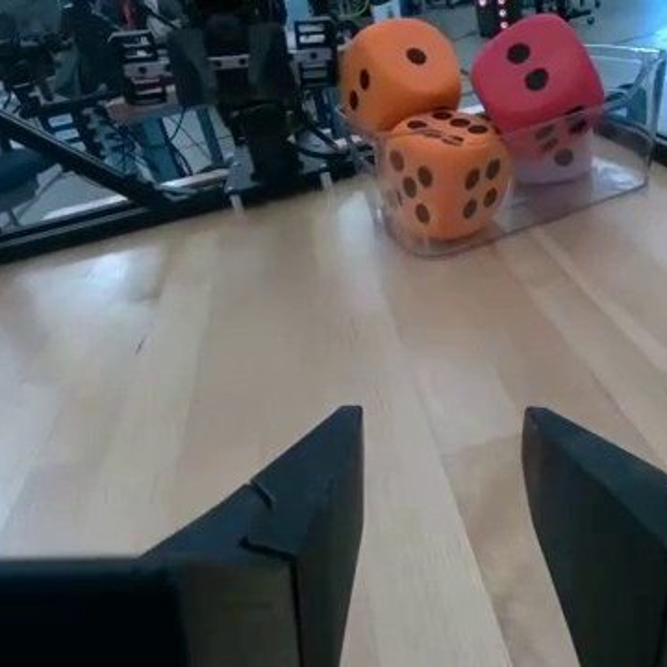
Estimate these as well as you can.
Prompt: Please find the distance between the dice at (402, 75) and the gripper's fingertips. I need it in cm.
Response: 43.0 cm

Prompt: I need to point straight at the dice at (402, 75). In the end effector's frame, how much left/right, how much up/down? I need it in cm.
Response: left 0.4 cm, up 7.9 cm

